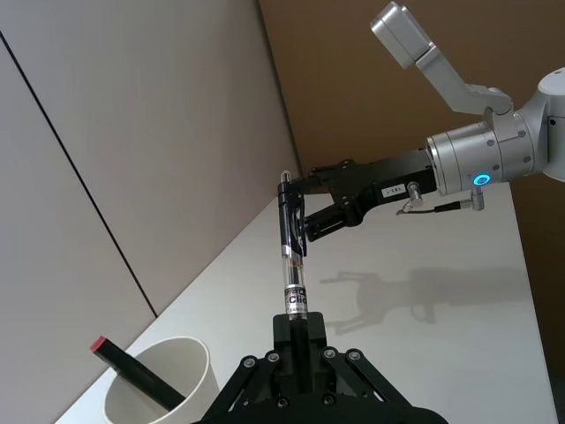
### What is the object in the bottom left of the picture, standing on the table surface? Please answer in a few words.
A white cup-like container

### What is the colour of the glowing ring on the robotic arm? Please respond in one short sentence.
The glowing ring is light blue.

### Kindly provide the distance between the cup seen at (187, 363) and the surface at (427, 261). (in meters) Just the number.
0.381

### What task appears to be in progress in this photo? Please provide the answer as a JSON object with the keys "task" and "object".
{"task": "two robotic grippers holding or handing over an object", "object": "pen"}

